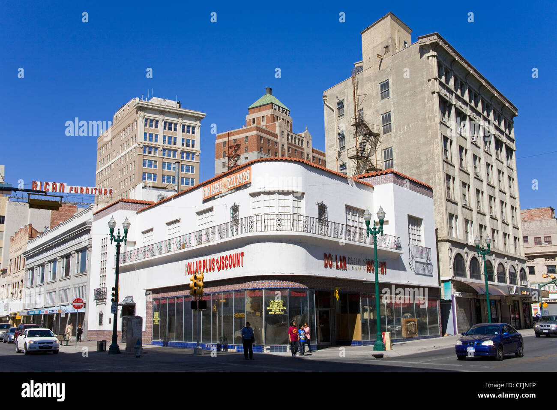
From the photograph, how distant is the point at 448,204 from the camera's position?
136 ft

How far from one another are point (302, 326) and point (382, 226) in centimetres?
705

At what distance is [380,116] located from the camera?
47812 millimetres

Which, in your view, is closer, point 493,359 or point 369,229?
point 493,359

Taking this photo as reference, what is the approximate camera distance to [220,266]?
27797 mm

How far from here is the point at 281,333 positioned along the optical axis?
80.2 feet

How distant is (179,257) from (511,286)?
32992 millimetres

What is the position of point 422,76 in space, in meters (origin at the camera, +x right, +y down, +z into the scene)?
(12.86, -11.41, 43.81)

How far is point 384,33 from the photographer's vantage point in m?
50.9

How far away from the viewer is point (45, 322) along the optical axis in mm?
55812

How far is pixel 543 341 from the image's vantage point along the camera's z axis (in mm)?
29594

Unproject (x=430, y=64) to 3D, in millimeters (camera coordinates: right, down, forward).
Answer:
(13421, -12399, 43406)

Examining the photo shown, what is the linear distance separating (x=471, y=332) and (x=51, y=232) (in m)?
48.9

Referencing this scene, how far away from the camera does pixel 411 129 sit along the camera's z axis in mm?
44312

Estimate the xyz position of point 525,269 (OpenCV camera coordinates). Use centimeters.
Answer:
(2756, 718, 5472)

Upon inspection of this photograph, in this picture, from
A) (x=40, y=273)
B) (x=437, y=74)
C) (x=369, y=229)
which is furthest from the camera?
(x=40, y=273)

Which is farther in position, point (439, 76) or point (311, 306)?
point (439, 76)

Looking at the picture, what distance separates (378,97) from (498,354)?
34407 mm

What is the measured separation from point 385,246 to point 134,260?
704 inches

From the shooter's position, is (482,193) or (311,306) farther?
(482,193)

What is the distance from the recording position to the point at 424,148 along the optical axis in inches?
1687

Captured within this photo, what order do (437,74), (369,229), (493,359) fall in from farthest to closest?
(437,74) > (369,229) > (493,359)

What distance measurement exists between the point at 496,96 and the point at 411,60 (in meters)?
13.8
